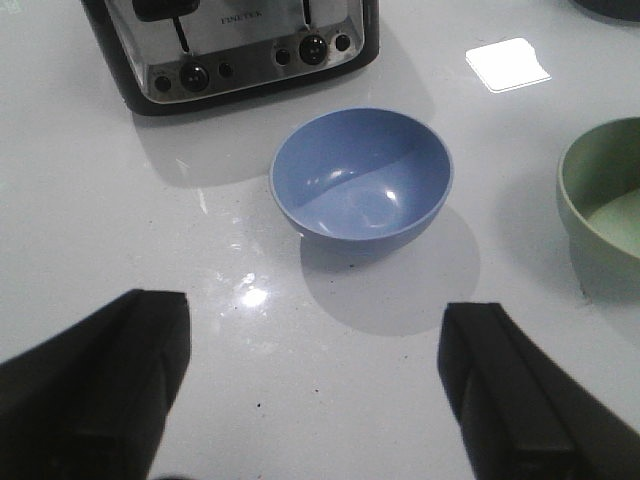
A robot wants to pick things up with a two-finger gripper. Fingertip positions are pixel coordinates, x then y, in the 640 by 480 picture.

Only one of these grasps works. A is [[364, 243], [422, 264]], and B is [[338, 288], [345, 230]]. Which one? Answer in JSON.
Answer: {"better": "B", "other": "slips"}

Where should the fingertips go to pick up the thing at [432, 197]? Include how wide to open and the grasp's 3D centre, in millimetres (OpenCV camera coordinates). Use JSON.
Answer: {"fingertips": [[393, 192], [472, 189]], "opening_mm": 60, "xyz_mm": [86, -20, 378]}

